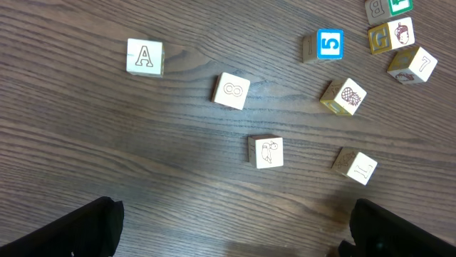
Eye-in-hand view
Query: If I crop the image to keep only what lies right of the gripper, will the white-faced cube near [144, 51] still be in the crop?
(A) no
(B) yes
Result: A
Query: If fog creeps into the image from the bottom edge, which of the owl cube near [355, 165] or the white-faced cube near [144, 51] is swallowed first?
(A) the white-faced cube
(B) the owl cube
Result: B
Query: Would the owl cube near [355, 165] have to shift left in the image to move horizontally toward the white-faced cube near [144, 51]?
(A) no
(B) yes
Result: B
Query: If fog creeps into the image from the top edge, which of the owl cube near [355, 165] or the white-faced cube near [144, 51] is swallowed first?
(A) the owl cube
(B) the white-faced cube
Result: B
